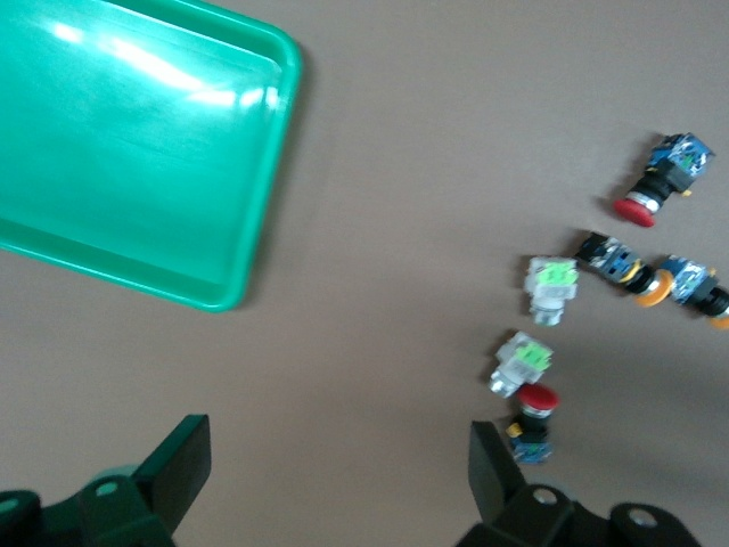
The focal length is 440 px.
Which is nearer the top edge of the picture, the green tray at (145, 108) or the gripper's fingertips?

The green tray at (145, 108)

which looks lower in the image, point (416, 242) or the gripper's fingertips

The gripper's fingertips

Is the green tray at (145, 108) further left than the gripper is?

Yep

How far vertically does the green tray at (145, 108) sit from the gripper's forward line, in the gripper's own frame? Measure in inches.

7.5 inches up

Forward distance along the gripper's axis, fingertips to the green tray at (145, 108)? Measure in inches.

Roughly 9.3 inches

